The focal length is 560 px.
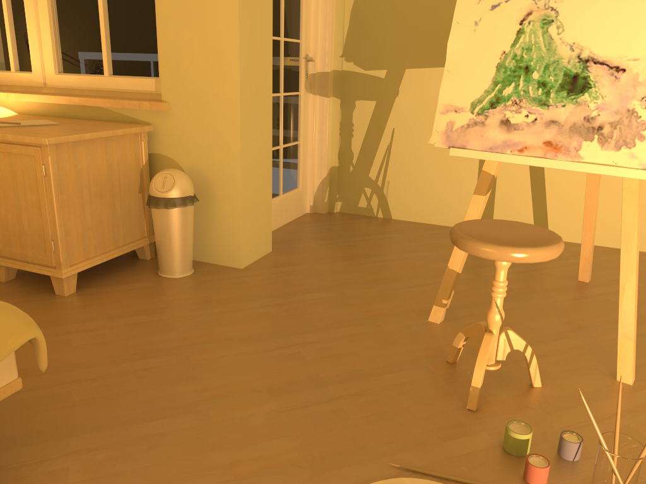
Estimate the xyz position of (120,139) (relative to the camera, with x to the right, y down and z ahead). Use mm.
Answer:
(-999, -505, 2756)

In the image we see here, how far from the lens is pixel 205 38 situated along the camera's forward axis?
269 cm

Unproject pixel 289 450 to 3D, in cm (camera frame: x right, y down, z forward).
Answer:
(-9, 59, 157)

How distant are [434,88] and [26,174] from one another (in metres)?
2.50

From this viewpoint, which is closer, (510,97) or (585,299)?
(510,97)

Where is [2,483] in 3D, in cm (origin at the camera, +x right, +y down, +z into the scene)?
(-81, 61, 142)

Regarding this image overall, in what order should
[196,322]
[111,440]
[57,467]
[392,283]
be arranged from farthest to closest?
[392,283], [196,322], [111,440], [57,467]

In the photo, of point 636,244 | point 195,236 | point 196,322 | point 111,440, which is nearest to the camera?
point 111,440

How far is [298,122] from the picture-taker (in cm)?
384

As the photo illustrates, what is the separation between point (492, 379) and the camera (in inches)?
77.8

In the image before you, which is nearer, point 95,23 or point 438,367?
point 438,367

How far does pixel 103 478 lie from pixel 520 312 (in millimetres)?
1848

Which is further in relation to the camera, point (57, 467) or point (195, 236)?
point (195, 236)

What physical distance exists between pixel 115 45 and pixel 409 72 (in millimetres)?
1840

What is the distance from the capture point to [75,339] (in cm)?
216

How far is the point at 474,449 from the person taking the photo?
5.27ft

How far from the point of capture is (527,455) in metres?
1.49

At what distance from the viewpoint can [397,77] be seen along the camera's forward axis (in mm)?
3771

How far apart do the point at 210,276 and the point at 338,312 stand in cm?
75

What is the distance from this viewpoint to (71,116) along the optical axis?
3138 millimetres

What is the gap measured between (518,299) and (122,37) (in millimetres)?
2492

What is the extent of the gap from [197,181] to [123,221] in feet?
1.39

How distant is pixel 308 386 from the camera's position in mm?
1894
